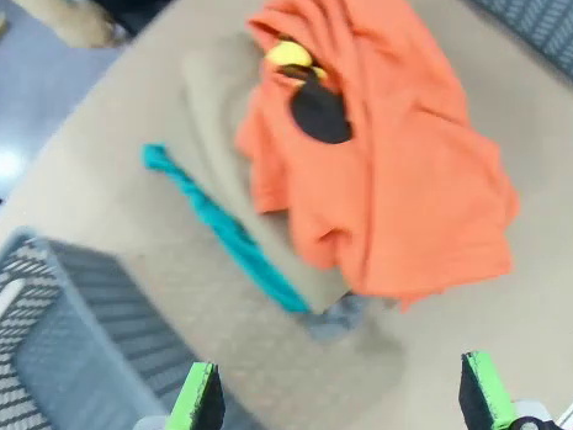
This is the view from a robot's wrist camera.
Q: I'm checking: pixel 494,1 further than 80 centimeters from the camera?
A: no
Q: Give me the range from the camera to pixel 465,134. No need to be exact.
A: approximately 28 centimeters
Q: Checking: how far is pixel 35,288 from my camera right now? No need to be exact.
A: approximately 38 centimeters
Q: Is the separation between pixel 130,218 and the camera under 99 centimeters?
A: yes
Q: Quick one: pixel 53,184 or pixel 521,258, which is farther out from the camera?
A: pixel 53,184
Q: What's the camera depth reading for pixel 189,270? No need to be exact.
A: approximately 42 centimeters
